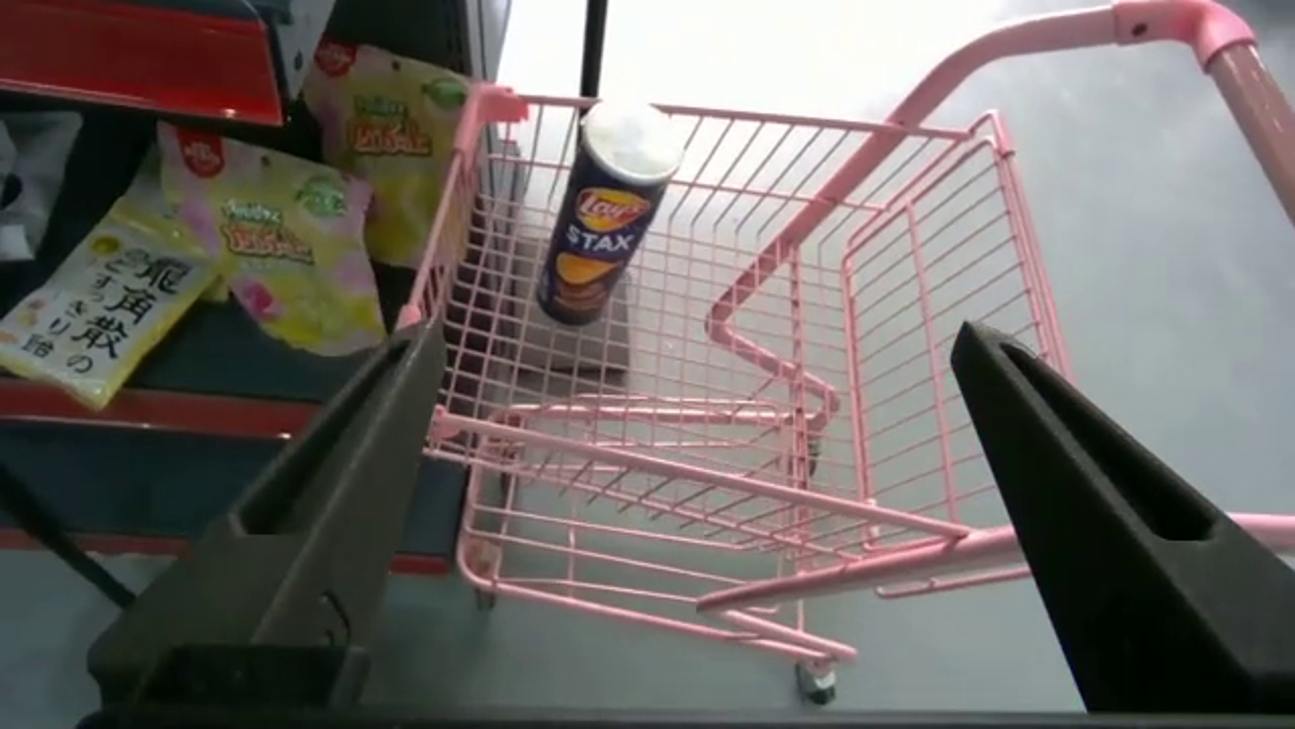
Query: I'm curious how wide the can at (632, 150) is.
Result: 6.5 cm
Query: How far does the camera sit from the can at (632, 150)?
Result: 43.6 cm
